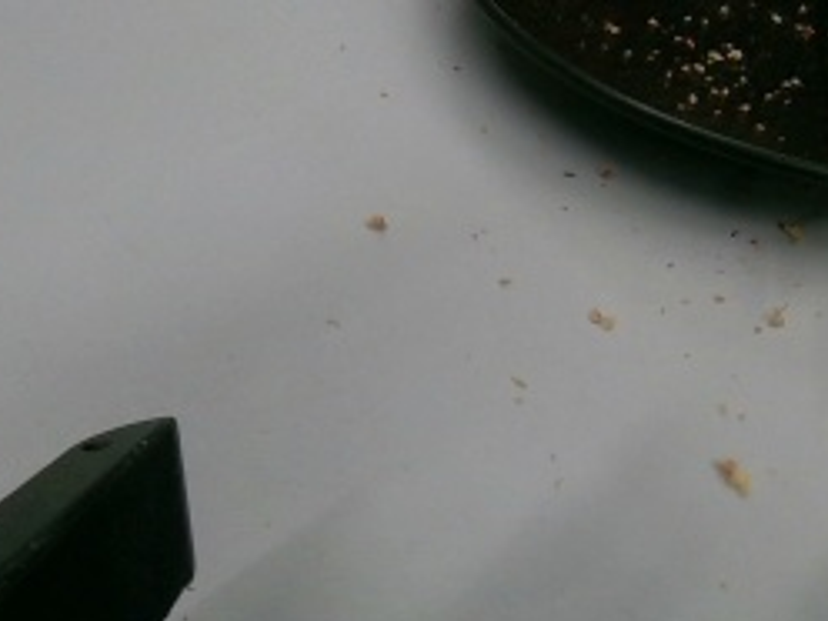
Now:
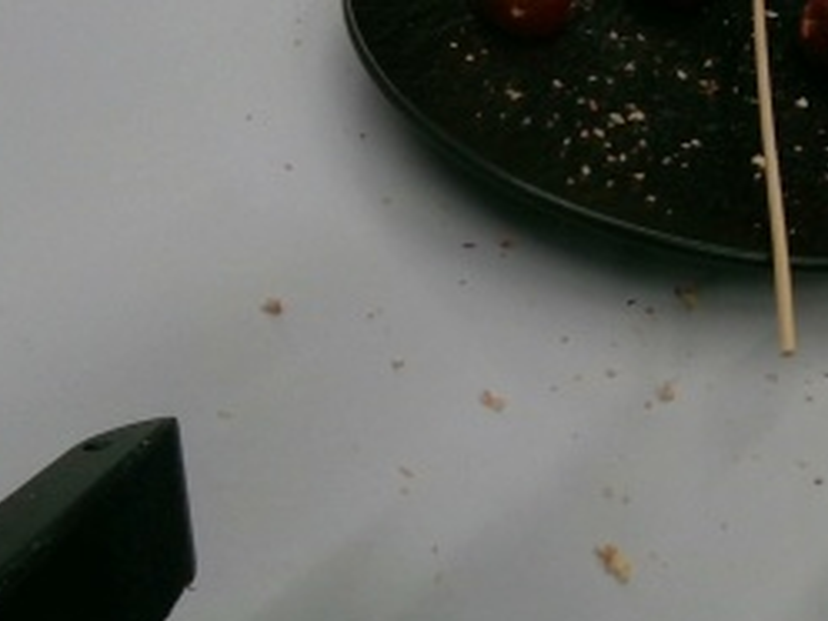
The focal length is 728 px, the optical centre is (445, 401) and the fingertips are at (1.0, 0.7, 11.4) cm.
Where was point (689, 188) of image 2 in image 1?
[795, 122]
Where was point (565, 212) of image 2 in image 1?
[676, 129]
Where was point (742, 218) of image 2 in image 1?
out of view
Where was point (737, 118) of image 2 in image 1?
out of view
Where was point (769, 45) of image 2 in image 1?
out of view
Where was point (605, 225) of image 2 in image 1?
[719, 144]
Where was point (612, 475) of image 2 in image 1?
[726, 394]
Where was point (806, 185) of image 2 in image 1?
out of view
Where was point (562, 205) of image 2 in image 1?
[673, 122]
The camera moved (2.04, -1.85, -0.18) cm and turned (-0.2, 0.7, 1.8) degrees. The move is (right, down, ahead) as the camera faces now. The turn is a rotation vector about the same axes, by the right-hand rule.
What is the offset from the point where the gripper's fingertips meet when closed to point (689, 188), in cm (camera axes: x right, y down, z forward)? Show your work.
In image 1: (795, 122)
Lens distortion: small
Without the rotation = (795, 122) rotated by (0.2, -0.7, -1.8) degrees = (776, 110)
Parallax in x = 776 - 689 = 87 px
Pixels from centre = 776 - 445 = 331 px
Depth = (focal length * move right - pixels from centre * move ahead) / parallax = (728 * 2.04 - 331 * (-0.18)) / 87 = (1485.12 - (-59.58)) / 87 = 1544.7 / 87 = 17.8 cm
Right of the camera = (x - centre x) * depth / focal length = (689 - 445) * 17.8 / 728 = 6.0 cm
Down from the camera = (y - centre y) * depth / focal length = (188 - 401) * 17.8 / 728 = -5.2 cm
Offset = (right, down, depth) - fingertips = (6.0, -5.2, 17.8) - (1.0, 0.7, 11.4) = (5.0, -5.9, 6.4) cm
Between the fingers? no
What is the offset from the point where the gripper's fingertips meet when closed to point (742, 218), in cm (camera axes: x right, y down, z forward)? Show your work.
In image 1: out of view, so can't triangulate
Depth by eye: about 16.7 cm
Right of the camera = (x - centre x) * depth / focal length = (742 - 445) * 16.7 / 728 = 6.8 cm
Down from the camera = (y - centre y) * depth / focal length = (218 - 401) * 16.7 / 728 = -4.2 cm
Offset = (right, down, depth) - fingertips = (6.8, -4.2, 16.7) - (1.0, 0.7, 11.4) = (5.8, -4.9, 5.3) cm
Between the fingers? no
